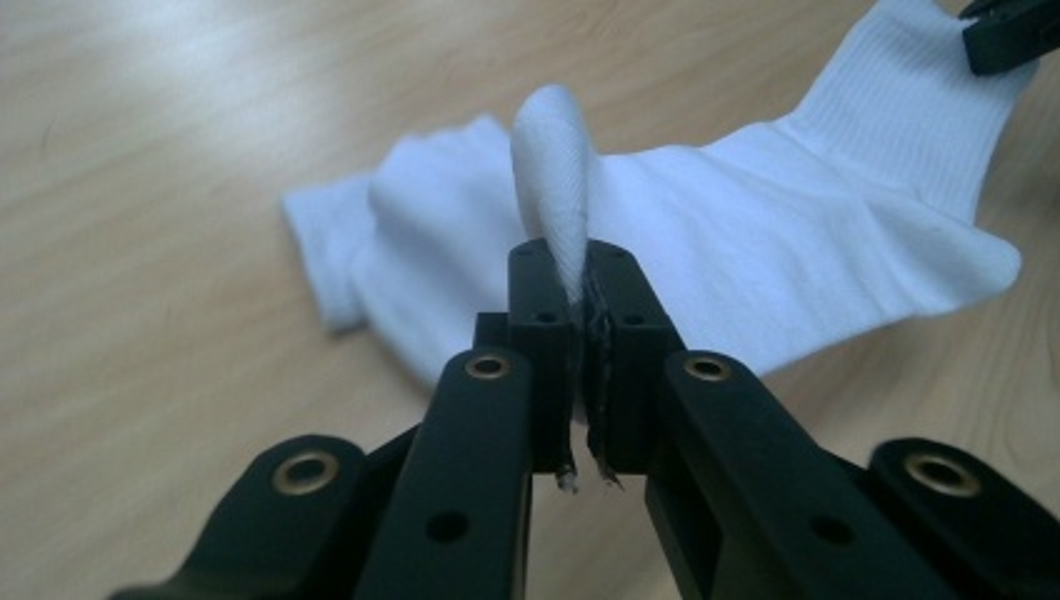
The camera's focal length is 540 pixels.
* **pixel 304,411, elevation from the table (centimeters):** 0.0
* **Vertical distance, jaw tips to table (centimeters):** 8.3
